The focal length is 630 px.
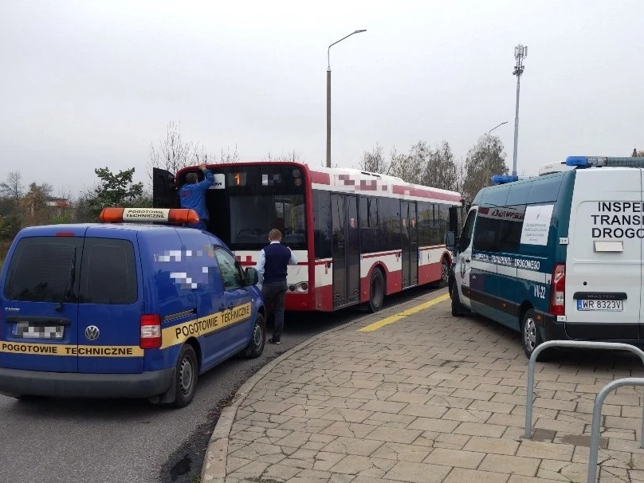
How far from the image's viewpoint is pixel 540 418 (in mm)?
5596

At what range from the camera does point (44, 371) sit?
597 centimetres

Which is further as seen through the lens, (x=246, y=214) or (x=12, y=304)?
(x=246, y=214)

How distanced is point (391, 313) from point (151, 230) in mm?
7242

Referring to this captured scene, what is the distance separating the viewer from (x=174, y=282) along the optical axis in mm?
6267

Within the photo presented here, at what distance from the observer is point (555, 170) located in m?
8.40

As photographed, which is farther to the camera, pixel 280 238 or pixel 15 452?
pixel 280 238

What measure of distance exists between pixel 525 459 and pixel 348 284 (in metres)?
7.25

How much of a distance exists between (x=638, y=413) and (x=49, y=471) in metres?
5.06

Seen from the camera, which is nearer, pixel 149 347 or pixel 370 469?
pixel 370 469

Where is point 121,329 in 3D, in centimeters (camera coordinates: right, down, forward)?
(-182, 80, 585)

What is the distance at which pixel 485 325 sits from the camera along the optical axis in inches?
431

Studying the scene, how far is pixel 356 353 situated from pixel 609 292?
11.0ft

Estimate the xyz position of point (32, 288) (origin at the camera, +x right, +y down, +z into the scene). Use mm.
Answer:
(-2702, 436, 6044)

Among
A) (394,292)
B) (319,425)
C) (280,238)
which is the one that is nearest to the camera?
(319,425)

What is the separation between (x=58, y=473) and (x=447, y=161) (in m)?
42.7

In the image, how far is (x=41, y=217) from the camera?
27358mm

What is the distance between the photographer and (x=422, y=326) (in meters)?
10.9

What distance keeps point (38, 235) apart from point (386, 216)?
8.42m

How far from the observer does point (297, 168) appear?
34.6ft

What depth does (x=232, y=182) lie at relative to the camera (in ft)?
35.7

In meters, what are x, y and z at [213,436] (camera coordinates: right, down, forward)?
(-0.92, 1.65, 5.39)

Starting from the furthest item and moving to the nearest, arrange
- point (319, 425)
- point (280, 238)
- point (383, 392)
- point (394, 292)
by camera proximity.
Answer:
point (394, 292)
point (280, 238)
point (383, 392)
point (319, 425)
